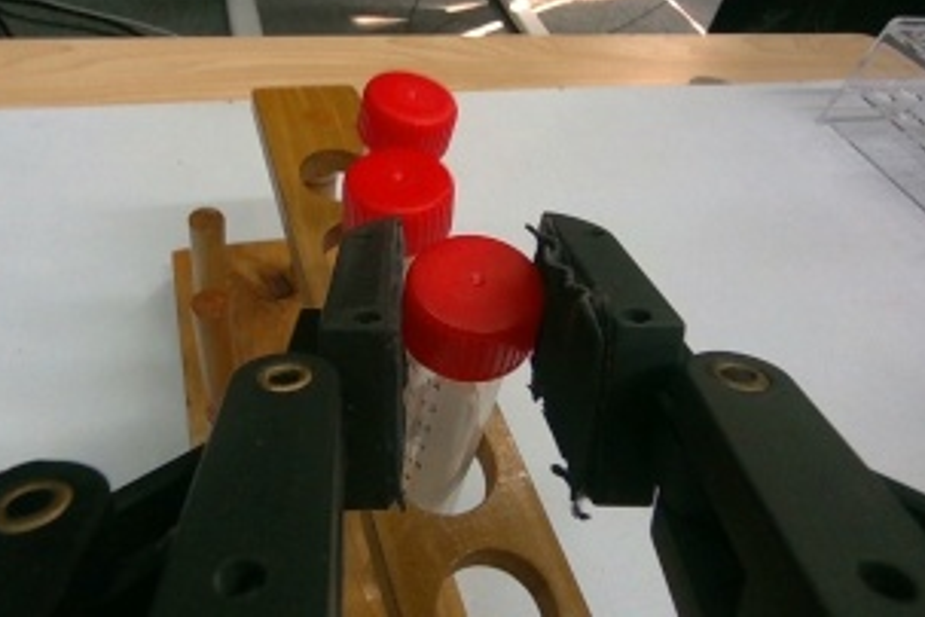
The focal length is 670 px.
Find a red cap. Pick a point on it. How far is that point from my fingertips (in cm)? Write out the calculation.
Where the fingertips would meet: at (465, 296), depth ≈ 11.4 cm
Red cap: at (474, 288), depth ≈ 9.2 cm
Ahead = object depth - fingertip depth = 9.2 - 11.4 = -2.2 cm
Right of the fingertips ≈ -0.1 cm
Down from the fingertips ≈ -0.2 cm
Total distance = √(ahead² + right² + down²) = √((-2.2)² + (-0.1)² + (-0.2)²) = 2.2 cm
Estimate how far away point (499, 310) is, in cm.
9.0
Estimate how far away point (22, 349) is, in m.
0.231
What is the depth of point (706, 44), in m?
0.536
